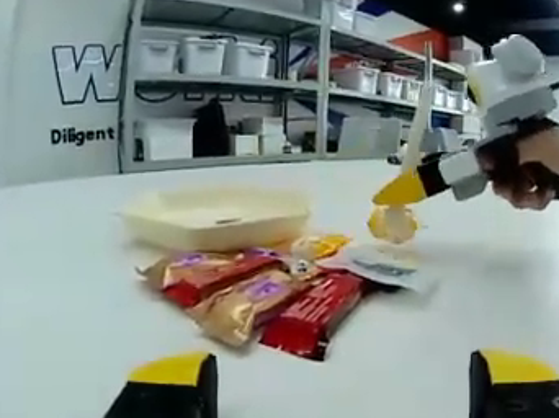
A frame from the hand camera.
| the point at (288, 154) z-depth | 261.3 centimetres. |
| distance from camera to the point at (252, 291) | 19.7 centimetres. |
| the point at (95, 77) vs the point at (520, 216) farther | The point at (95, 77). |
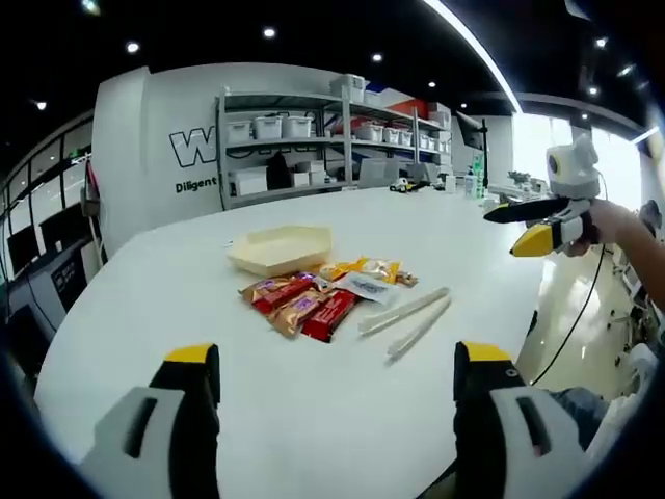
| the point at (230, 229) z-depth | 67.7 centimetres. |
| distance from camera to the point at (452, 321) | 22.4 centimetres. |
| the point at (240, 280) vs the point at (347, 117) farther | The point at (347, 117). |
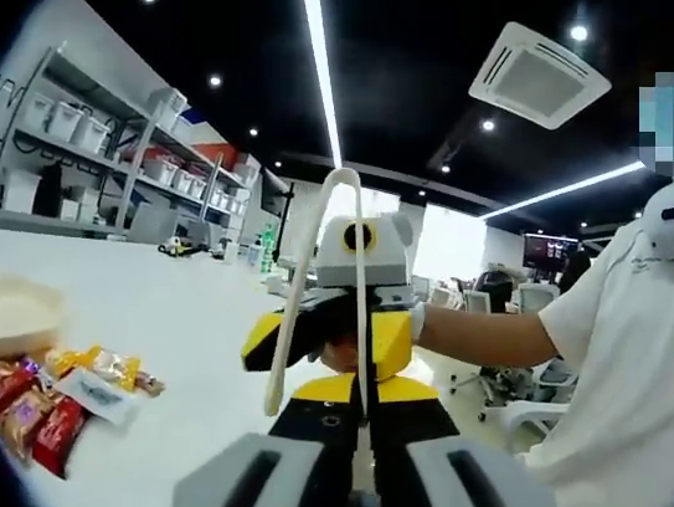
| the point at (224, 405) z-depth | 22.2 centimetres. |
| distance from camera to the point at (524, 346) | 27.9 centimetres. |
| the point at (296, 160) vs the point at (359, 152) farther | The point at (296, 160). |
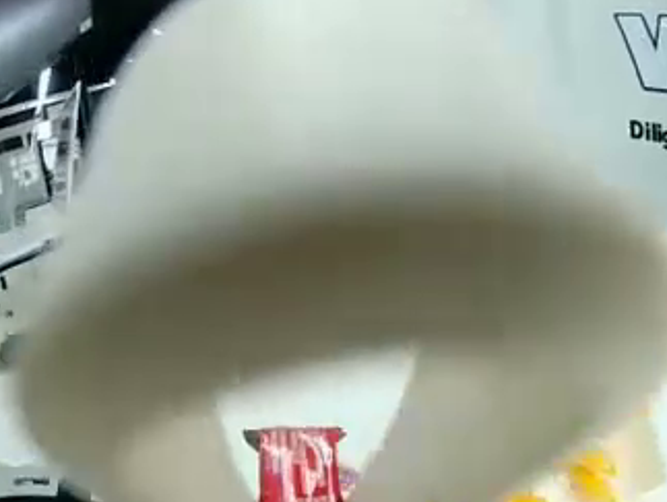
| the point at (548, 17) z-depth | 194.7 centimetres. |
| distance from camera to the point at (606, 137) | 213.7 centimetres. |
| the point at (585, 124) vs the point at (13, 166) farther | The point at (13, 166). |
